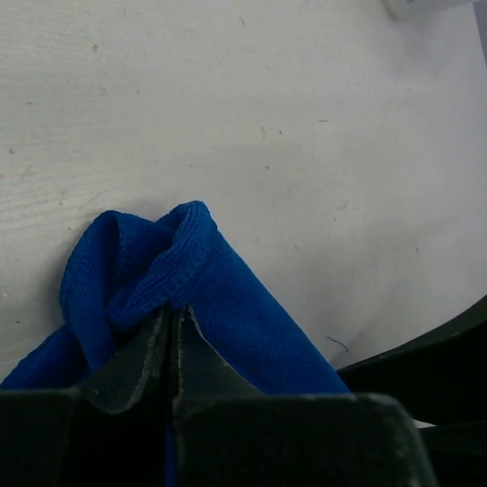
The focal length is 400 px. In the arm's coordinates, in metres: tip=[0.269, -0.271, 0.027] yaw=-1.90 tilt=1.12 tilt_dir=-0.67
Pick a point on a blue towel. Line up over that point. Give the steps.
Blue towel: pixel (133, 266)
Where the gripper would land: (148, 312)
Error right in the picture ≈ -0.012 m
Error up in the picture ≈ 0.018 m
Picture right, in the arm's axes = (cos(yaw), sin(yaw)) = (cos(-1.90), sin(-1.90)) = (-0.323, -0.946)
Picture up, in the arm's axes = (-sin(yaw), cos(yaw)) = (0.946, -0.323)
Move = error right × picture right + error up × picture up = -0.012 × (-0.323, -0.946) + 0.018 × (0.946, -0.323) = (0.021, 0.006) m
New position = tip + move = (0.269, -0.271) + (0.021, 0.006) = (0.290, -0.265) m
Distance to move = √(0.021² + 0.006²) = 0.022 m
Lined up to begin with (within 0.02 m)? 0.022 ≥ 0.02, so no
